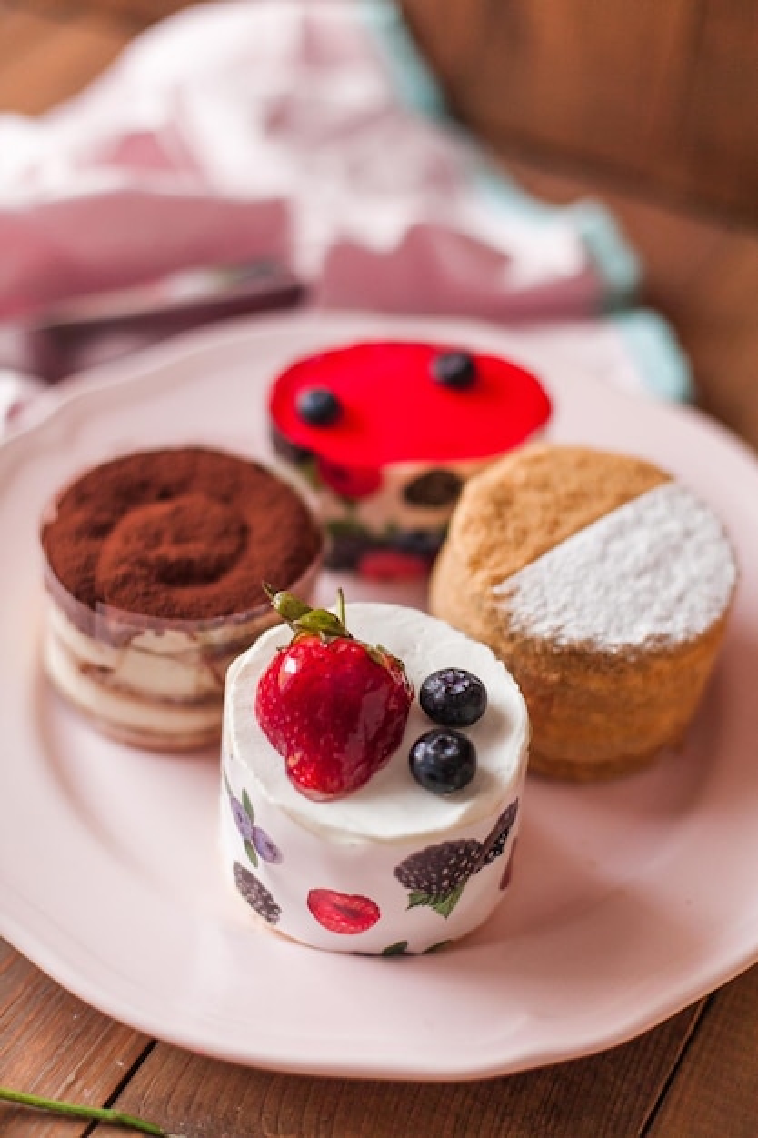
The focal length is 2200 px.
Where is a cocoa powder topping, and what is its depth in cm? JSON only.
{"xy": [177, 535], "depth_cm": 55.5}
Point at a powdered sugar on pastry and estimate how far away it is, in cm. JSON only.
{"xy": [629, 577], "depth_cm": 54.1}
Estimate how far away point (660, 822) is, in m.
0.543
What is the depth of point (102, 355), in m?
0.664
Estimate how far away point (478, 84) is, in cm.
77.2
